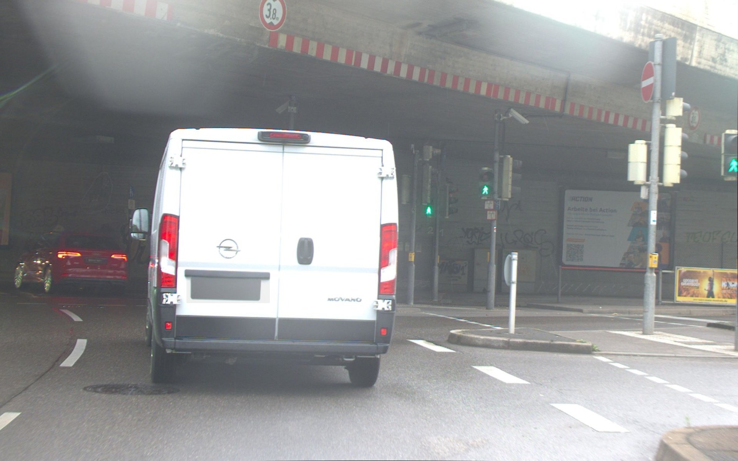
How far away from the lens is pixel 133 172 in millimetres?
46207

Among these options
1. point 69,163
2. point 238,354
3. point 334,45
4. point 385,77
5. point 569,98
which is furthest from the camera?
point 69,163

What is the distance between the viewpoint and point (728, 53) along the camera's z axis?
26340 mm

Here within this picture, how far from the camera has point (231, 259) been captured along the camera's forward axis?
412 inches

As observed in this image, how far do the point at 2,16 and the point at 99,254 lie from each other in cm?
970

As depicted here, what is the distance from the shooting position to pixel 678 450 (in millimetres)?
8118

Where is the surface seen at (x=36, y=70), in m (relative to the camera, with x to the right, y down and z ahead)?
(-6.53, -3.04, 26.03)

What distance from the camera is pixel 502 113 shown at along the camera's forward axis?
28015mm

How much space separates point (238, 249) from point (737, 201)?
36.0 meters

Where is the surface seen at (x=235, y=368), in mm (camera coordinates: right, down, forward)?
(-1118, 1217, 11263)

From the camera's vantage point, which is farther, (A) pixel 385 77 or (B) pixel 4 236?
(B) pixel 4 236

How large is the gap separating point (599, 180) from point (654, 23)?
68.0 ft

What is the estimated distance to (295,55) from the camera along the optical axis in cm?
2108

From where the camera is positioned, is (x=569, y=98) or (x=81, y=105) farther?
(x=81, y=105)

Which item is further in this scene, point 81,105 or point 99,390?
point 81,105

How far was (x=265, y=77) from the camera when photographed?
24.5 m

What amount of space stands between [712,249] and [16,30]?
2899cm

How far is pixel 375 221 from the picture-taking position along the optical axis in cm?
1069

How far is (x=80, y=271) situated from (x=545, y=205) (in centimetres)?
2054

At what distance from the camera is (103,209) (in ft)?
152

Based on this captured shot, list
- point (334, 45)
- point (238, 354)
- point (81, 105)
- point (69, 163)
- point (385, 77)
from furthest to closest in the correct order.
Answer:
point (69, 163) → point (81, 105) → point (385, 77) → point (334, 45) → point (238, 354)

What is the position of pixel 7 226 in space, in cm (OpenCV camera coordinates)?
(-1269, 0, 4655)

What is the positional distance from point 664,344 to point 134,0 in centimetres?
865
